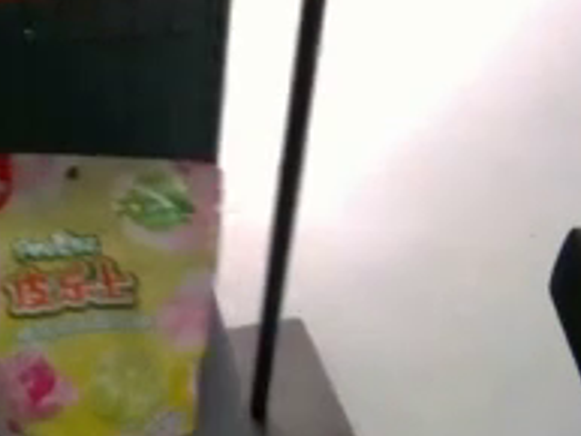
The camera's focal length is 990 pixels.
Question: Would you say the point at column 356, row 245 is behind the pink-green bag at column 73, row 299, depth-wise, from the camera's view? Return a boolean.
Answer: true

